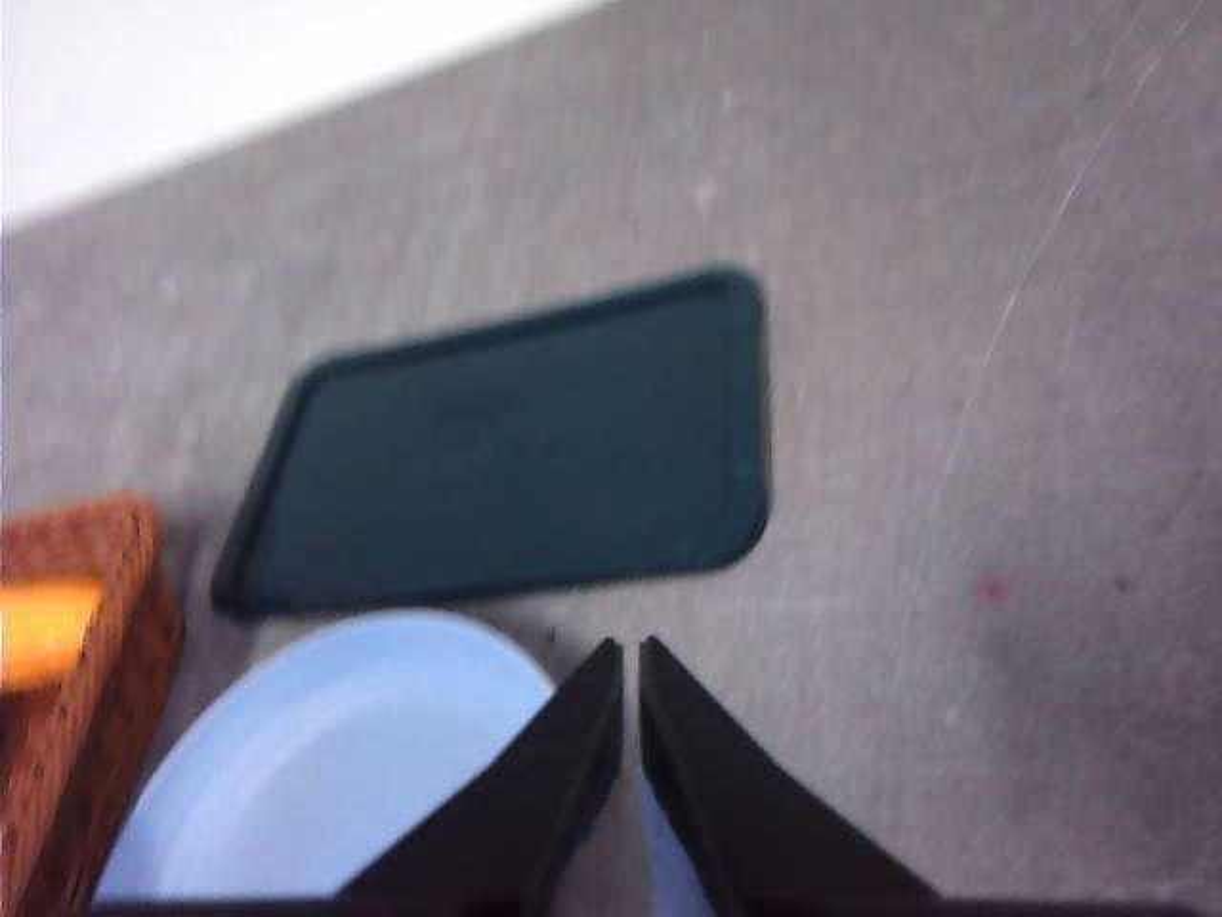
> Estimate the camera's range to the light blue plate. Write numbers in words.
fourteen inches
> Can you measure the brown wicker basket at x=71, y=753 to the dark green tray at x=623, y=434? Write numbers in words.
ten inches
